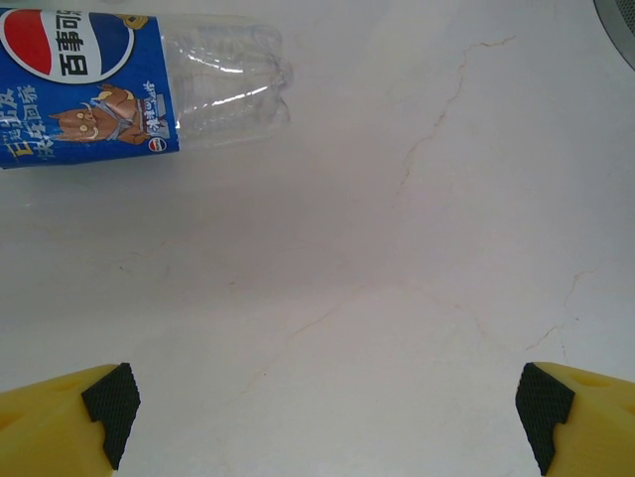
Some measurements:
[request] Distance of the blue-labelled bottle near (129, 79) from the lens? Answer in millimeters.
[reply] 177 mm or so.
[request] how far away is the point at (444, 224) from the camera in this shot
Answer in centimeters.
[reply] Maybe 27.4 cm.
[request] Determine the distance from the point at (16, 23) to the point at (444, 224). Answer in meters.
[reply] That's roughly 0.258 m.
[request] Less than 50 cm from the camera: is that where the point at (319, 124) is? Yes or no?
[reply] yes
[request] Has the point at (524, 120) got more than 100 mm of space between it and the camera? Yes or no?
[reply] yes
